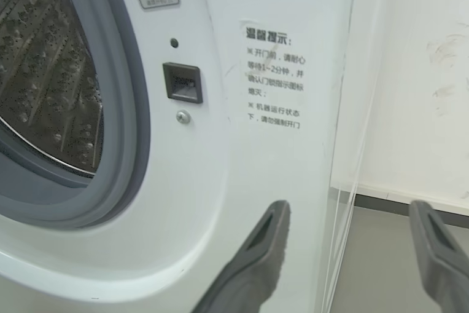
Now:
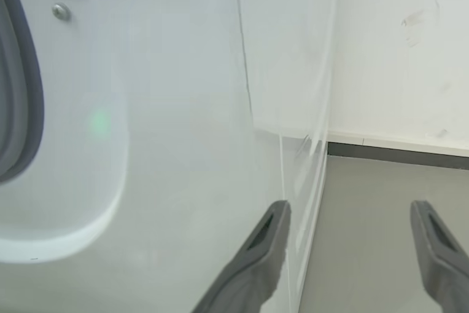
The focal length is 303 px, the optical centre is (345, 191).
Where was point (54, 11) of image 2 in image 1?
[178, 116]
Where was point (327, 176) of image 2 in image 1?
[352, 226]
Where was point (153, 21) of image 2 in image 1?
[264, 140]
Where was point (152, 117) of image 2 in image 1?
[244, 202]
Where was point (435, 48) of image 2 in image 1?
[464, 119]
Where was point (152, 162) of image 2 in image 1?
[233, 234]
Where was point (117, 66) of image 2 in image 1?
[226, 165]
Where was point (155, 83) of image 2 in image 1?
[254, 180]
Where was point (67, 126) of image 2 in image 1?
[163, 193]
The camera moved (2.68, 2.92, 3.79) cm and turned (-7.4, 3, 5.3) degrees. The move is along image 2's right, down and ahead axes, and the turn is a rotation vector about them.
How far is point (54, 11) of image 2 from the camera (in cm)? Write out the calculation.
In image 1: (178, 116)
Lens distortion: too large to triangulate
Depth ≈ 15.1 cm
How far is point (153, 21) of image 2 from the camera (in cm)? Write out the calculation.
In image 1: (264, 140)
Lens distortion: small
Corrected for the turn = (264, 140) rotated by (7.4, -3, -5.3) degrees = (238, 106)
Parallax in x = 238 - 153 = 85 px
Pixels from centre = 238 - 345 = -107 px
Depth = (focal length · move right - pixels from centre · move ahead) / parallax = (303 · 2.68 - (-107) · 3.79) / 85 = (812.04 - (-405.53)) / 85 = 1217.57 / 85 = 14.3 cm
